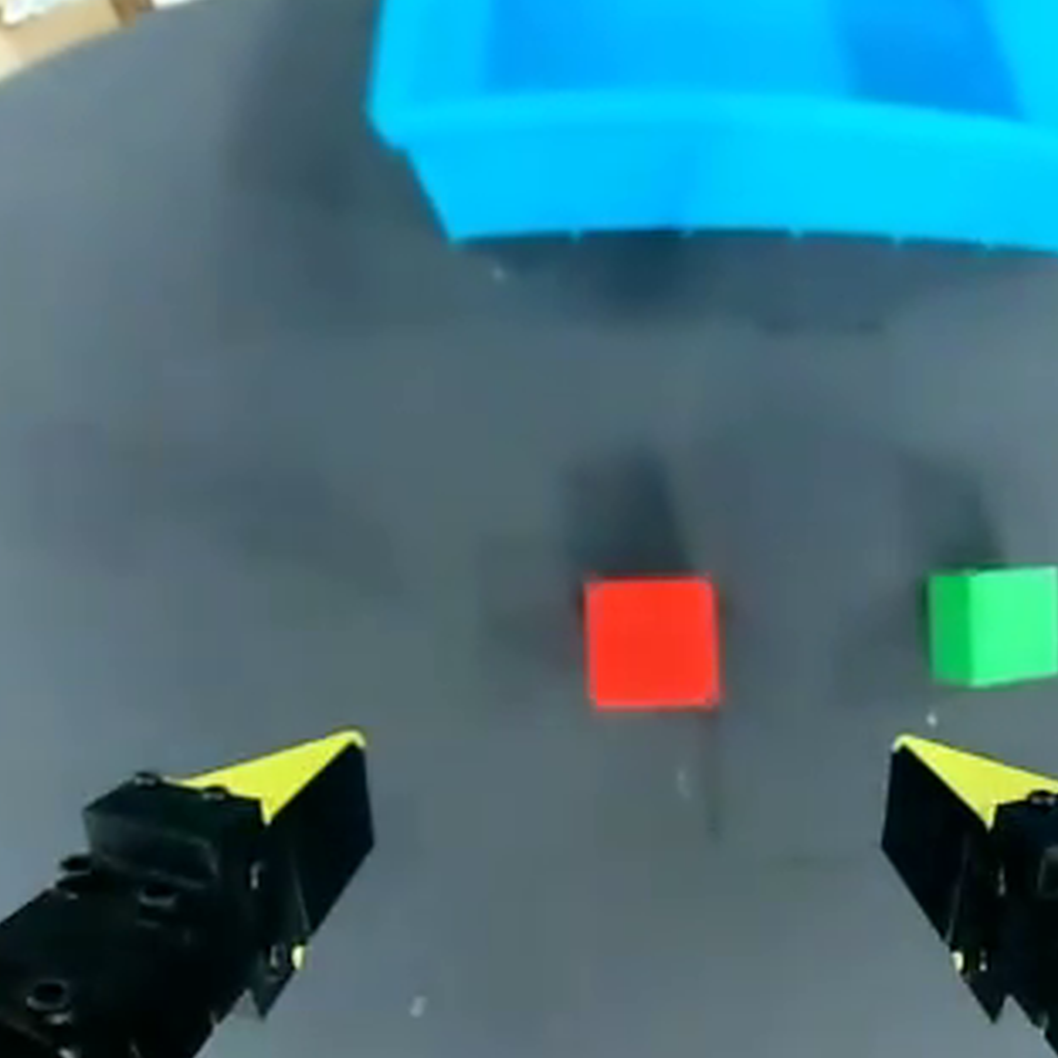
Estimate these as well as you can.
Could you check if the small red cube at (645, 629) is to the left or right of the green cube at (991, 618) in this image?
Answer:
left
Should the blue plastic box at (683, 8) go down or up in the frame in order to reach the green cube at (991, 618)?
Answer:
down
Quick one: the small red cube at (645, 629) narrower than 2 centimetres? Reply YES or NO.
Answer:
NO
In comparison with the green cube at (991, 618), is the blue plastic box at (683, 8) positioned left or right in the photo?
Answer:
left
